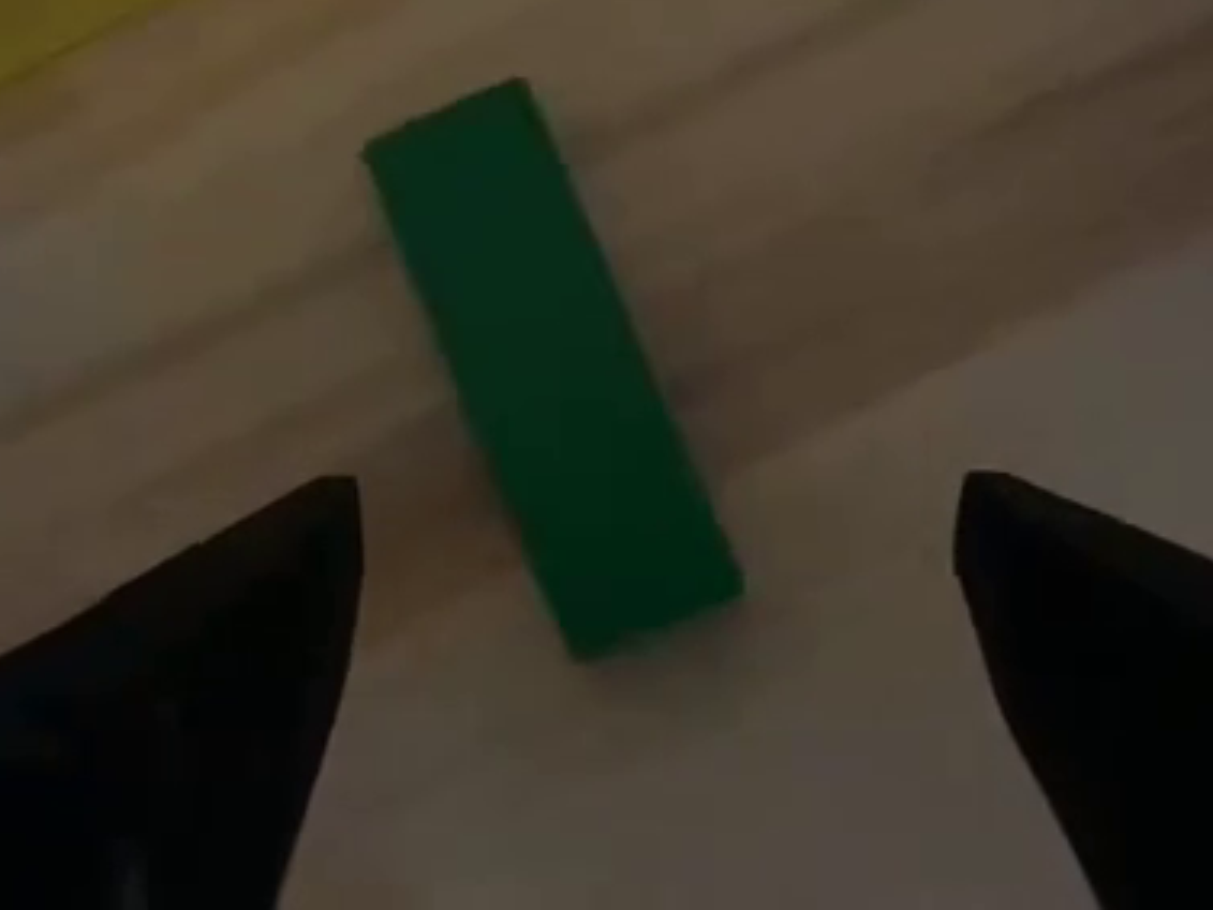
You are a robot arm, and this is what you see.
**Estimate the block's real width, not how big it looks in the image.**
A gripper closing on the block needs an opening of about 2.6 cm.

**Looking at this picture, how long is the block?**
The estimate for the length of the block is 7.8 cm.

